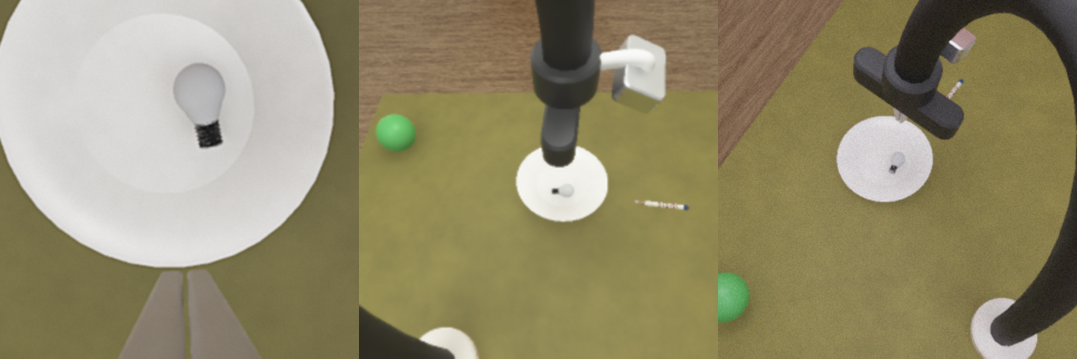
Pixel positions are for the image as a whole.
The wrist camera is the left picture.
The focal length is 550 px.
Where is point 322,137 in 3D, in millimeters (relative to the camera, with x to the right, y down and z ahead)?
(63, -19, 244)

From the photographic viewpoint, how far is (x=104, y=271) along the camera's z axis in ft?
0.986

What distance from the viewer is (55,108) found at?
26.4 cm

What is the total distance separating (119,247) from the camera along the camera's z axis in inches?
10.82

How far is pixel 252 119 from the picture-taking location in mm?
259

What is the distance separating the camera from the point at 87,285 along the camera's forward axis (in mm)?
305

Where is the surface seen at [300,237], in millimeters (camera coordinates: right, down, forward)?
(62, 29, 281)

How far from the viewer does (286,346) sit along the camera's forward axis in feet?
0.996

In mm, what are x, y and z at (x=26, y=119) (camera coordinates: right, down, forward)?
(-72, -28, 261)

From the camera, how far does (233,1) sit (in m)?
0.236

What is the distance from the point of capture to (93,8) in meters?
0.245

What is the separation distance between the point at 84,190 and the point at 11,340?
115 mm

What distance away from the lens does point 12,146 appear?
26.2cm
